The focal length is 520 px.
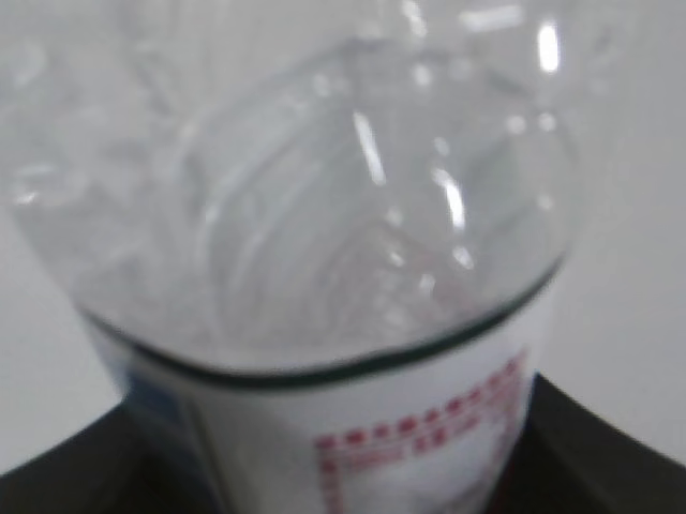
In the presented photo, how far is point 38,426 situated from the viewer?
29.3cm

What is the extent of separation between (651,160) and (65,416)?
36.2 centimetres

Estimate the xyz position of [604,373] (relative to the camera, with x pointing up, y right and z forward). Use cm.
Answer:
(-6.9, 13.2, 27.0)

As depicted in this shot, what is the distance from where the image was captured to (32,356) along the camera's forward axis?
30.5cm

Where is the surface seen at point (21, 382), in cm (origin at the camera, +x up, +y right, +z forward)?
(-8.3, -18.3, 30.0)

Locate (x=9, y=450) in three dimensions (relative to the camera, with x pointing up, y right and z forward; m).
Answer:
(-0.116, -0.184, 0.289)

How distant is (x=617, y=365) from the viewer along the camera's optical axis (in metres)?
0.271

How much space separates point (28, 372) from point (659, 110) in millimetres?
399

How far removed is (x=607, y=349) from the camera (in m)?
0.274

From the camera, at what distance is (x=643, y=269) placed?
286 millimetres

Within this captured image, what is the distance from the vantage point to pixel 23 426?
29.3cm

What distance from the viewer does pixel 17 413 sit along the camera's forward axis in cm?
29.5

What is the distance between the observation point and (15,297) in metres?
0.323

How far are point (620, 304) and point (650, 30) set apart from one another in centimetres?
18.4

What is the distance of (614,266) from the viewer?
29.0 centimetres

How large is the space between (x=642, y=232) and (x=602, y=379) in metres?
0.086
